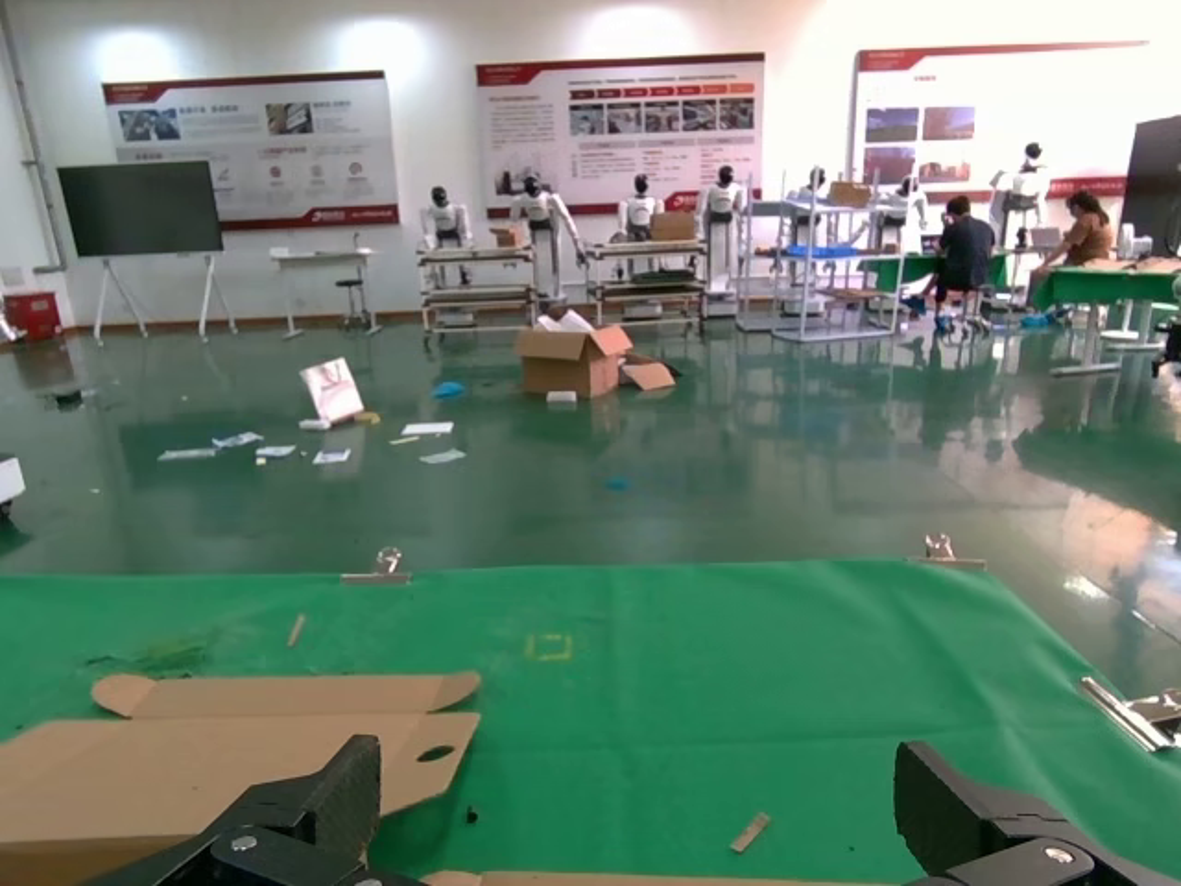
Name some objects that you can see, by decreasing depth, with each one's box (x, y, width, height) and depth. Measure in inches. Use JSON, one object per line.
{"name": "wall poster board", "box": [476, 54, 288, 162], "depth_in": 273.1}
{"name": "white humanoid robot", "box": [509, 175, 76, 133], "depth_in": 272.1}
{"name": "white humanoid robot", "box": [698, 164, 48, 153], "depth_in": 269.1}
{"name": "wall poster board", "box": [103, 72, 296, 159], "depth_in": 268.9}
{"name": "red box", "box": [4, 292, 59, 49], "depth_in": 264.3}
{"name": "wall poster board", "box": [849, 42, 302, 156], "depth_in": 260.4}
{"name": "white humanoid robot", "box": [989, 142, 61, 107], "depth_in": 251.4}
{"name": "metal binder clip", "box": [341, 546, 71, 39], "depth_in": 31.8}
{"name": "metal binder clip", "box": [910, 533, 77, 37], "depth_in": 30.6}
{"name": "open cardboard box", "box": [0, 674, 480, 212], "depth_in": 16.7}

